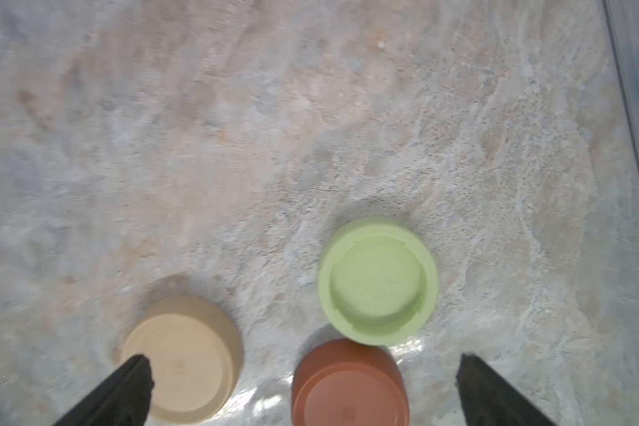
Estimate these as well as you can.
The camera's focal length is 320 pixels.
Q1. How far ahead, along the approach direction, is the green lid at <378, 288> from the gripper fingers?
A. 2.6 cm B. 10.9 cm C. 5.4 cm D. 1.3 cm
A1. B. 10.9 cm

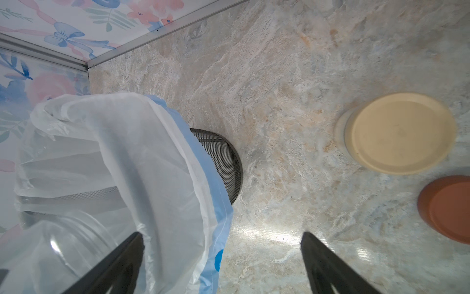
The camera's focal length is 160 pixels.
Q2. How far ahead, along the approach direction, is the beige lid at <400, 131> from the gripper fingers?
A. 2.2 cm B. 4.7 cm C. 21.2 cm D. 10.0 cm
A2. D. 10.0 cm

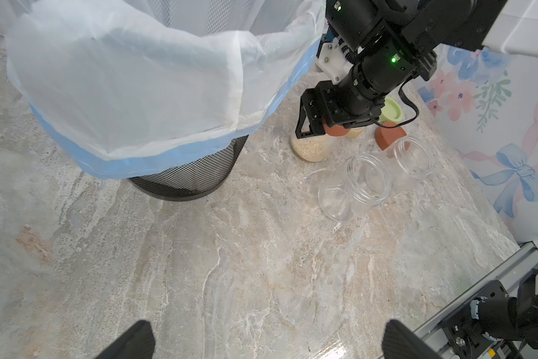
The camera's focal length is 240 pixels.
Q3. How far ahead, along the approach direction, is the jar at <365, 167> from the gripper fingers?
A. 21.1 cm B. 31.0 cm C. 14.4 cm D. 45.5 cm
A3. B. 31.0 cm

